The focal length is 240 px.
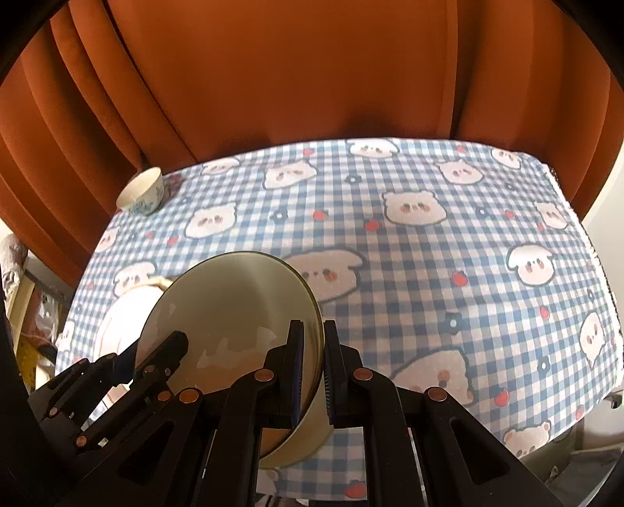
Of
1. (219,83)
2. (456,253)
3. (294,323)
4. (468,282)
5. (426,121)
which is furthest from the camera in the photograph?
(426,121)

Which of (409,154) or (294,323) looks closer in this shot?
(294,323)

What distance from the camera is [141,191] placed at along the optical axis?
43.8 cm

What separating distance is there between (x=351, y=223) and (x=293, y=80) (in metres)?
0.299

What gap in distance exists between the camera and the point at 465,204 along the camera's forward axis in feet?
1.082

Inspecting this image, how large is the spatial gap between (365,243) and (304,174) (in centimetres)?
18.9

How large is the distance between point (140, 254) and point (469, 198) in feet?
1.996

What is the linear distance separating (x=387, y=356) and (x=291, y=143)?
0.461 metres

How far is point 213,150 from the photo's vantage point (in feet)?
1.602

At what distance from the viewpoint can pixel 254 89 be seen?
1.181 ft

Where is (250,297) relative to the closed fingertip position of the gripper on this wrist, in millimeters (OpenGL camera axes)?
(-39, 17, -20)

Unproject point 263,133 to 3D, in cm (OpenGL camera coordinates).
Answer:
(-10.2, 29.2, -45.6)

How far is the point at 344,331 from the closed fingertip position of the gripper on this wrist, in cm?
13.5

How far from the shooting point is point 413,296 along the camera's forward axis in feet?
0.865

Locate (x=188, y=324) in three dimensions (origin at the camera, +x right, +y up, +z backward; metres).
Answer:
(-0.084, -0.039, -0.149)

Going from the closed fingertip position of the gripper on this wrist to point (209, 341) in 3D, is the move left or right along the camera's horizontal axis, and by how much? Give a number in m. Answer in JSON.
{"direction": "left", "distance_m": 0.072}

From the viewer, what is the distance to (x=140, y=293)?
0.261 meters

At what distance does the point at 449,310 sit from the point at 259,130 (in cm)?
48.6

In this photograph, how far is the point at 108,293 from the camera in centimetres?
33.8

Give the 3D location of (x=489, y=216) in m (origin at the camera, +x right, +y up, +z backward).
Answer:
(0.297, 0.085, -0.311)

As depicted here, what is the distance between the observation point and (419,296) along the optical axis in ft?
0.861

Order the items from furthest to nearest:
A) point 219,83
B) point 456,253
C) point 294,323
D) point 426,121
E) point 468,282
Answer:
point 426,121 → point 219,83 → point 456,253 → point 468,282 → point 294,323

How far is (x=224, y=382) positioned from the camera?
143 mm

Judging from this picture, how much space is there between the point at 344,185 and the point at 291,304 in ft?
1.013

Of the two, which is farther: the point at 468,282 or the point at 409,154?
the point at 409,154

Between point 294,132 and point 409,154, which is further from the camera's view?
point 294,132

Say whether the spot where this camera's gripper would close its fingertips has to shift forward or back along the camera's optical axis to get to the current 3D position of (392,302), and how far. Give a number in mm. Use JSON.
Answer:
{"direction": "forward", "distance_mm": 135}
